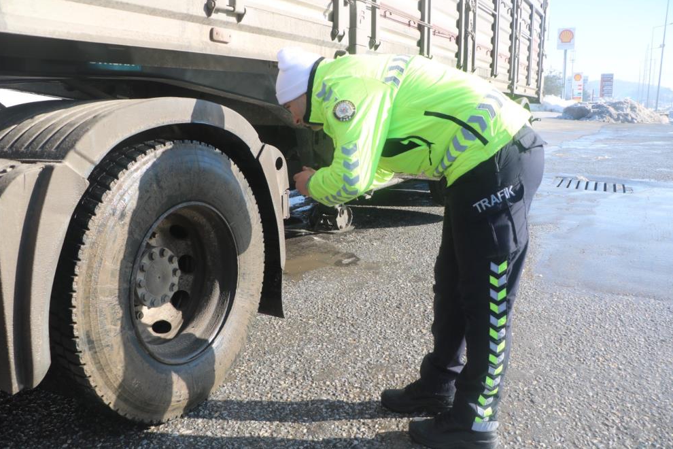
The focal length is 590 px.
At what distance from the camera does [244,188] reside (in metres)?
2.48

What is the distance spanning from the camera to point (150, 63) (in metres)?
2.49

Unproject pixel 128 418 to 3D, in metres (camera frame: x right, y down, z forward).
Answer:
(-0.73, 0.68, 2.07)

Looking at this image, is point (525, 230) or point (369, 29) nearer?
point (525, 230)

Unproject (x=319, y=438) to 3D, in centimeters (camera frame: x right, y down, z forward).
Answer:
(-6, 82, 228)

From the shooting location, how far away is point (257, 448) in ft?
7.23

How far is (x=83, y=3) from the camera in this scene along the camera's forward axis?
1.98 meters

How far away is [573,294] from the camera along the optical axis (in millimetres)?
3997

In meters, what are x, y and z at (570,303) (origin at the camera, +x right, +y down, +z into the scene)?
(1.51, 0.51, 3.83)

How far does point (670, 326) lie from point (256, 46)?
9.28 feet

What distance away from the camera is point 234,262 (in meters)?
2.51

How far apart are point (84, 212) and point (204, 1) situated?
1.10 m

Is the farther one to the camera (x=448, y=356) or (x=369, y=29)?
(x=369, y=29)

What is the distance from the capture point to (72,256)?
1813mm

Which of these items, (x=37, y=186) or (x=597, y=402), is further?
(x=597, y=402)

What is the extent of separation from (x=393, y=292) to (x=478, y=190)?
1.91m

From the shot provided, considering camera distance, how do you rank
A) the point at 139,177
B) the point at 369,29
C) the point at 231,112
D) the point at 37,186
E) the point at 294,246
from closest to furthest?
the point at 37,186 < the point at 139,177 < the point at 231,112 < the point at 369,29 < the point at 294,246

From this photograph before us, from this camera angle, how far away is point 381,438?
91.1 inches

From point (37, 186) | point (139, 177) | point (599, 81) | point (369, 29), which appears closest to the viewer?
point (37, 186)

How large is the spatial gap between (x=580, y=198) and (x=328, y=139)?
16.2 feet

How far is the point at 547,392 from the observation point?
8.78 feet

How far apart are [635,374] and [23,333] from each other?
8.73ft

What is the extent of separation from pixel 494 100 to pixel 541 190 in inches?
259
